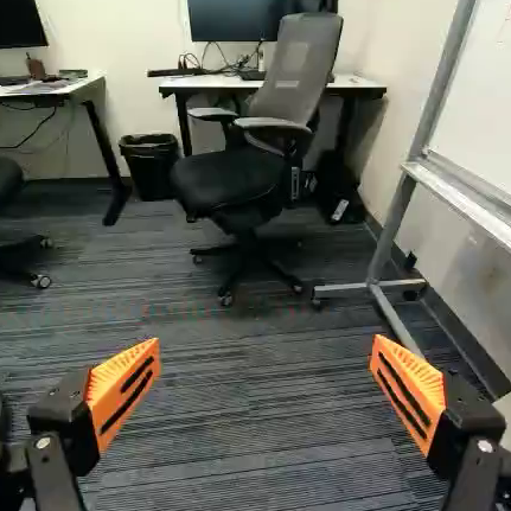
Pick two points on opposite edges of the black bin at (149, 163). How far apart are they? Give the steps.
Actual size ≈ 46.3 cm
Edges: (148, 134), (151, 200)
Size in the image = √((151 − 148)² + (200 − 134)²) = 66 px
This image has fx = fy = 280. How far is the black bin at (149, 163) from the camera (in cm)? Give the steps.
Depth = focal length × actual size / size in the image = 280 × 46.3 / 66 = 196.4 cm
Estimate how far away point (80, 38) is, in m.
1.667
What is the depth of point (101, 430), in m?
0.124
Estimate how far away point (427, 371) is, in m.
0.140
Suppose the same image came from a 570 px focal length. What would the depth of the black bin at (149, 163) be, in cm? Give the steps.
Depth = focal length × actual size / size in the image = 570 × 46.3 / 66 = 399.9 cm
